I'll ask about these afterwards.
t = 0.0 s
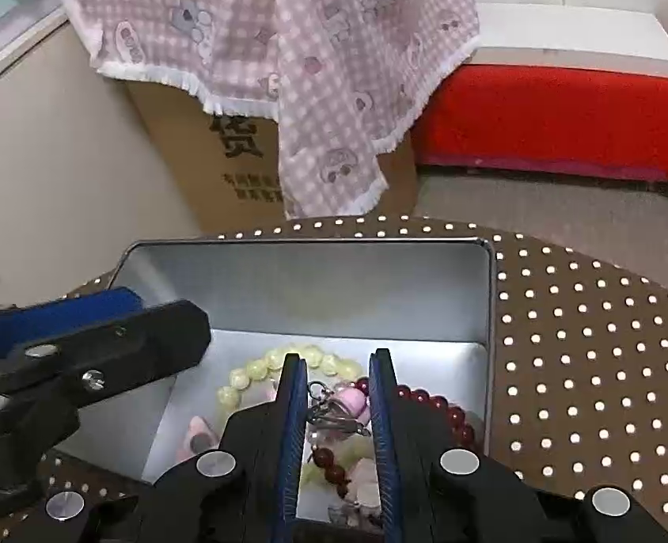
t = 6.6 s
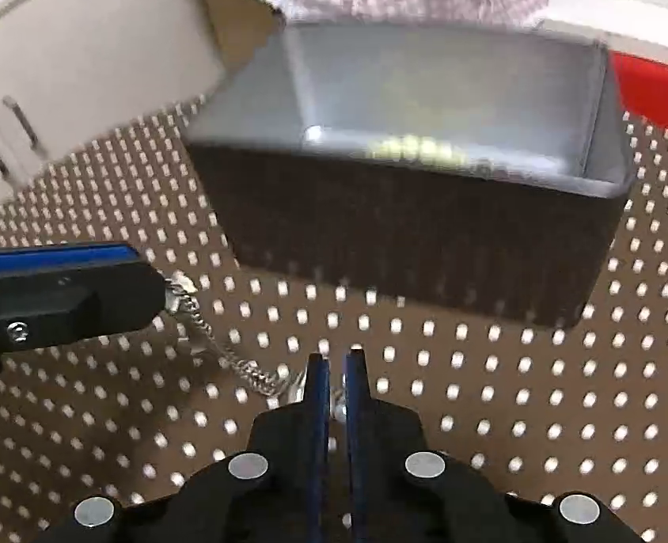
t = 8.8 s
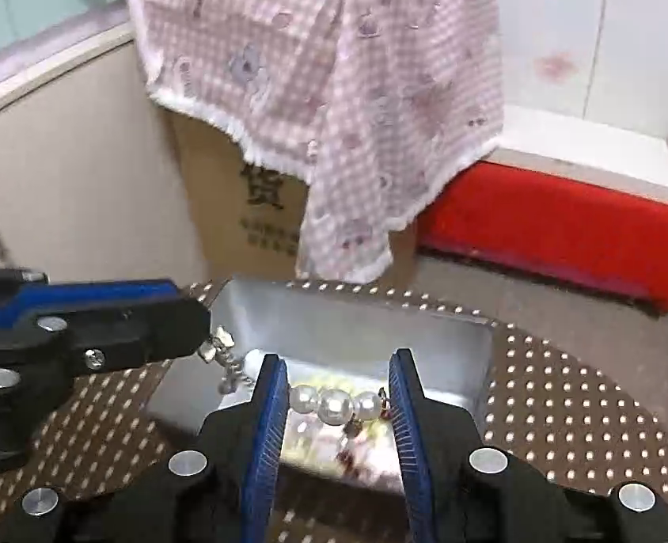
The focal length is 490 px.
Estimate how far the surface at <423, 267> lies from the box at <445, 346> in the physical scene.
117.1 centimetres
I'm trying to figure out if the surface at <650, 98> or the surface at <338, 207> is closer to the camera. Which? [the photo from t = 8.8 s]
The surface at <338, 207>
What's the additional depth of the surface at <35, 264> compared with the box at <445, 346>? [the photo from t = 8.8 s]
51.3 centimetres
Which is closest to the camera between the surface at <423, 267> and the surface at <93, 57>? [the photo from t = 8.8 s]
The surface at <93, 57>
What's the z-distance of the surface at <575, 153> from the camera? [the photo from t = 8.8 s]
110.3 centimetres
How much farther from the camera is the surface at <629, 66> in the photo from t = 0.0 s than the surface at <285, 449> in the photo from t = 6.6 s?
80.1 centimetres
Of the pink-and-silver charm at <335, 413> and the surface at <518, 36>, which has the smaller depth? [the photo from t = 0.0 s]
The pink-and-silver charm at <335, 413>
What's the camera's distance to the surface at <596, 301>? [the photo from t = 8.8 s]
124.7 centimetres
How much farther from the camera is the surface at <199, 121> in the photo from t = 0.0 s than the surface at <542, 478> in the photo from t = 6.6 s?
74.1 centimetres
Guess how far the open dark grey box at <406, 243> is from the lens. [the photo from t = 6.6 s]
15.6 centimetres
